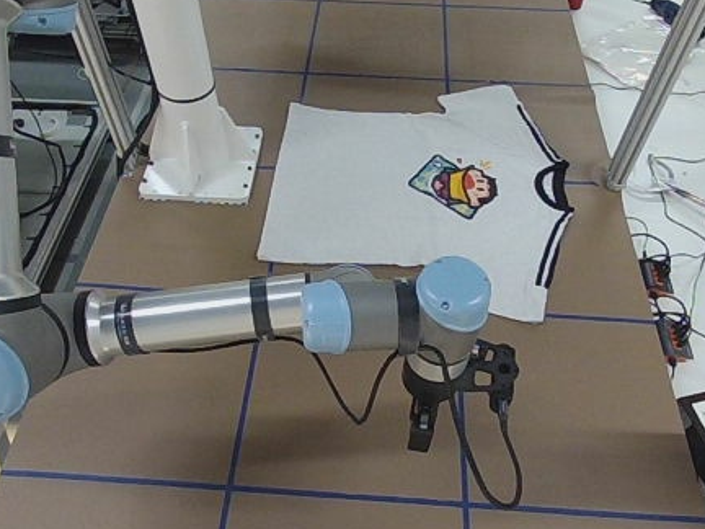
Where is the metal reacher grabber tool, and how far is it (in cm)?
(661, 175), 162.0 cm
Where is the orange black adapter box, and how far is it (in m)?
(655, 271), 1.383 m
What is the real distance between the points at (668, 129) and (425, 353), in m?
1.491
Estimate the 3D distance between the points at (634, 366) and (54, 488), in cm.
107.5
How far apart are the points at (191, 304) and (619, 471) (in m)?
0.780
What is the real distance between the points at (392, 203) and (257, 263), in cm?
35.5
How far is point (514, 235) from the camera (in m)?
1.350
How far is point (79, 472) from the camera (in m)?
1.037
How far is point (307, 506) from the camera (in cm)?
100.5
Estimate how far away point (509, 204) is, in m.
1.411
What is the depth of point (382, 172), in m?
1.476
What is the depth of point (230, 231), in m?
1.359
